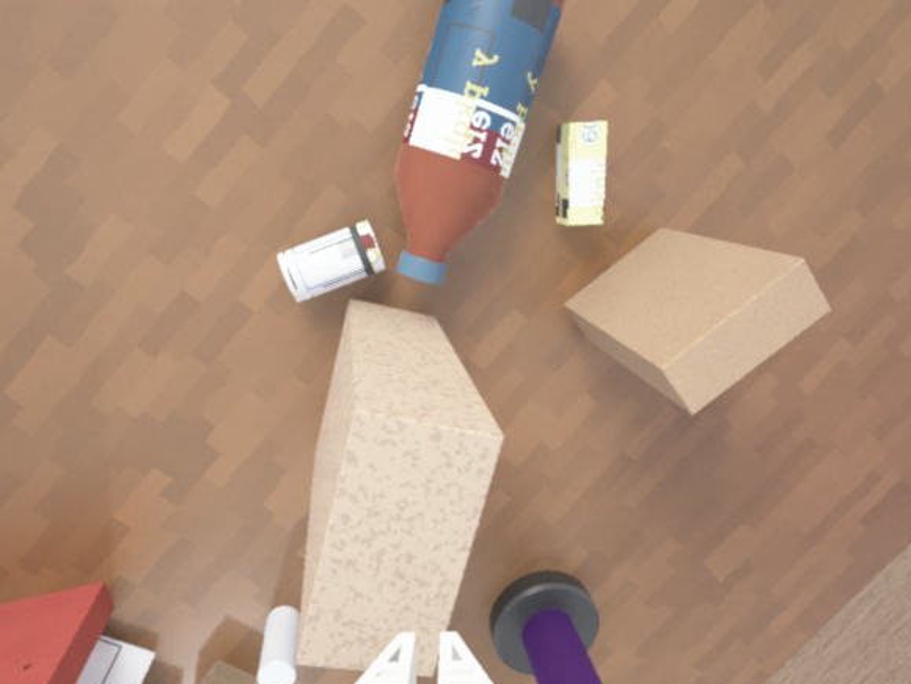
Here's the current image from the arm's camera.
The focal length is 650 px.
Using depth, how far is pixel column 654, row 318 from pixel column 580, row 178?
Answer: around 110 mm
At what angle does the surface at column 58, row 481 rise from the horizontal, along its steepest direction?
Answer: around 0 deg
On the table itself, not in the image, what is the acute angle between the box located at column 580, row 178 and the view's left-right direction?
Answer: around 88 deg
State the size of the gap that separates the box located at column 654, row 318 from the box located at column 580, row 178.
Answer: around 38 mm
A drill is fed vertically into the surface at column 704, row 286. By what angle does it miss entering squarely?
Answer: around 90 deg
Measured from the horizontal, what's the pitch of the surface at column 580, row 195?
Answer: around 0 deg
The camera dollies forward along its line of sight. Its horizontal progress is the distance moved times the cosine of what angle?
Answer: around 72 deg
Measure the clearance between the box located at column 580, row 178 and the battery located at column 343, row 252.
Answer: around 123 mm
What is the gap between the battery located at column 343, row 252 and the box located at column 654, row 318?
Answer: around 133 mm
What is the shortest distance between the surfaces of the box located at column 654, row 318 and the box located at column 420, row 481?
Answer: around 95 mm
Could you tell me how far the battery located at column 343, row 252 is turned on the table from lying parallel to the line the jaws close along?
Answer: around 18 deg
